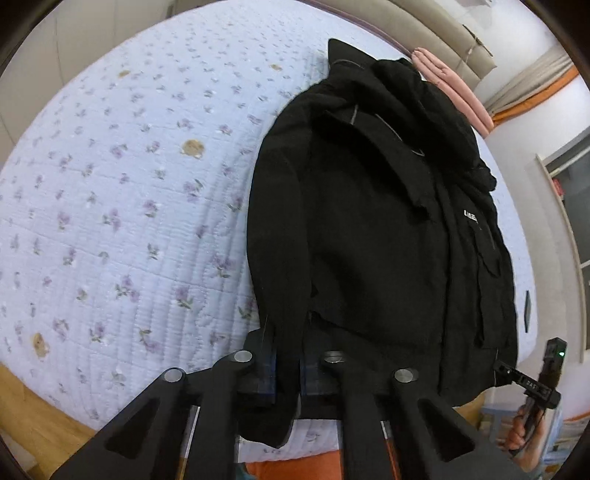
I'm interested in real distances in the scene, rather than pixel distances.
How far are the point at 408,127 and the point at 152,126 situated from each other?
14.23 inches

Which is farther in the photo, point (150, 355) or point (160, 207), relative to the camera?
point (160, 207)

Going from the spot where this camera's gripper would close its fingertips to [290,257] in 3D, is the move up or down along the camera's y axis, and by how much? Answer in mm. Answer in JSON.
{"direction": "up", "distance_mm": 32}

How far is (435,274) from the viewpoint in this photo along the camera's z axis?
0.732ft

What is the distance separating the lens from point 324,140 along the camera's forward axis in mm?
221

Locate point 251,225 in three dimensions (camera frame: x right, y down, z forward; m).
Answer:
(-0.026, -0.018, 0.147)

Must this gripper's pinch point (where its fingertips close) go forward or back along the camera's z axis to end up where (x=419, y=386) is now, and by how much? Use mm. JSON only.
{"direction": "back", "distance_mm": 72}

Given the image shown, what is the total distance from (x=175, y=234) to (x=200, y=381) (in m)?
0.12

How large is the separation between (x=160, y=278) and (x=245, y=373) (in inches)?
4.35

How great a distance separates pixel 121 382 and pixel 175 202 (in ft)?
0.49

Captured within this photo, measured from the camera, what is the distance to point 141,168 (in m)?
0.16

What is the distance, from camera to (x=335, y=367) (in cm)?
7.2

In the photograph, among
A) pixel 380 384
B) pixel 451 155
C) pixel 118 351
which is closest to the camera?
pixel 380 384

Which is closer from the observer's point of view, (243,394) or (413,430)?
(413,430)

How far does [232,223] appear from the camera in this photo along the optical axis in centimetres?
18.0

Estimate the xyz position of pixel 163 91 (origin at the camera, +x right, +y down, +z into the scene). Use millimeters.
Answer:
(-159, -200, 195)

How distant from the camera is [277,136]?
18.4cm

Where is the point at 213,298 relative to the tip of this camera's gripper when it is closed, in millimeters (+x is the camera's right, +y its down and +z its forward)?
(-56, -1, 27)

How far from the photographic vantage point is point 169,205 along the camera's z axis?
16.4 cm

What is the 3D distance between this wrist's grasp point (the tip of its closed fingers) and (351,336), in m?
0.07

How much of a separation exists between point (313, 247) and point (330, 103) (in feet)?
0.64

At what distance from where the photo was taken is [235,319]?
0.16 m

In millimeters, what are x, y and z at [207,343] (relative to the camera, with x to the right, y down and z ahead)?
(-59, 65, 145)

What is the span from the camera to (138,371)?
11.8 cm

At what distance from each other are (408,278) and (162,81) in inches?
14.96

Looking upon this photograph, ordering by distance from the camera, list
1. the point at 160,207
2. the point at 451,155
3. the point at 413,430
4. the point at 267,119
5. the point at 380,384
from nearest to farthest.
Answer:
the point at 413,430 < the point at 380,384 < the point at 160,207 < the point at 267,119 < the point at 451,155
